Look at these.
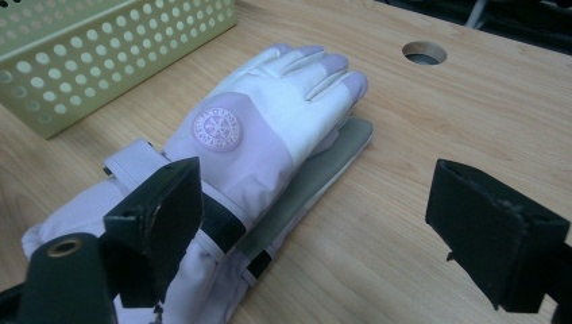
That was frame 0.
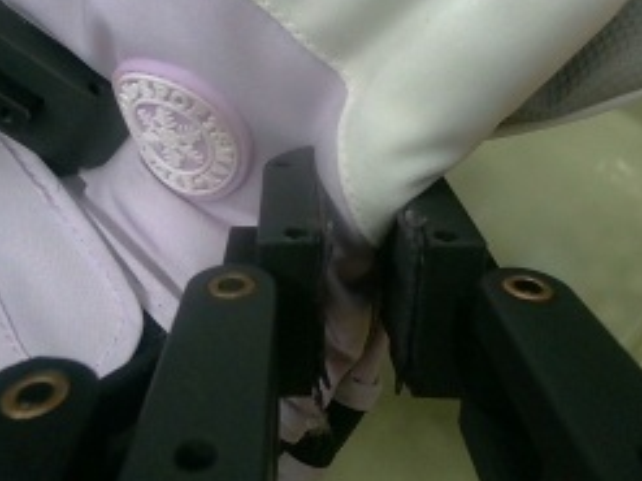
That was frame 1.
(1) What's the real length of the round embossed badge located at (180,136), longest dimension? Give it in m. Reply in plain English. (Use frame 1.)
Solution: 0.027 m or so.
